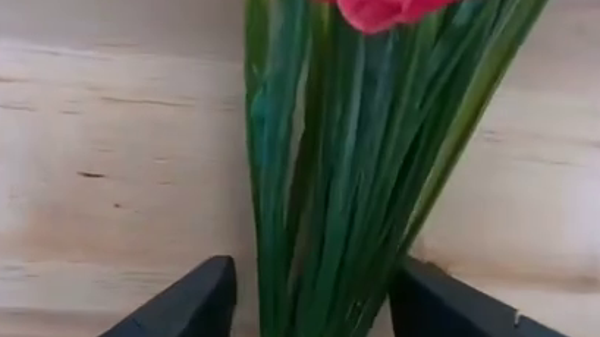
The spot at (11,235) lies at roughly 0.09m from the camera.
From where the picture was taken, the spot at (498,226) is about 0.11m away.
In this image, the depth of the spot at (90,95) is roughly 0.09m.
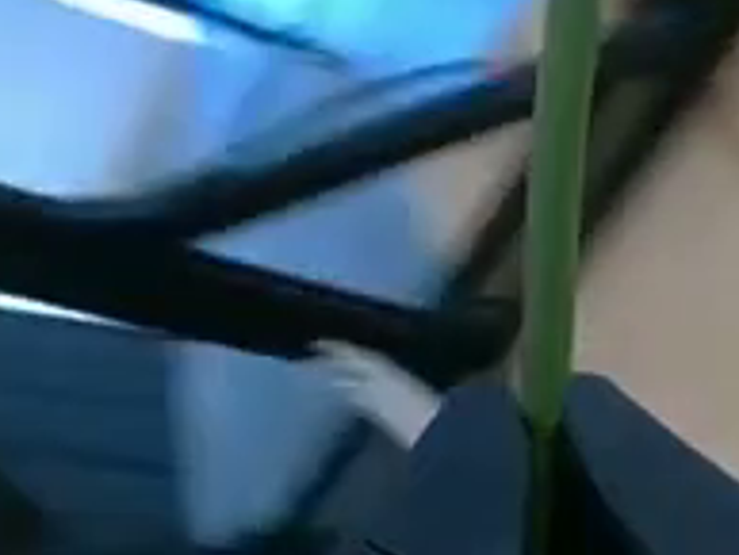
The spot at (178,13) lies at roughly 3.12m from the camera.
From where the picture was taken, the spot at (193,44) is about 3.24m away.
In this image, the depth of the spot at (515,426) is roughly 0.09m.
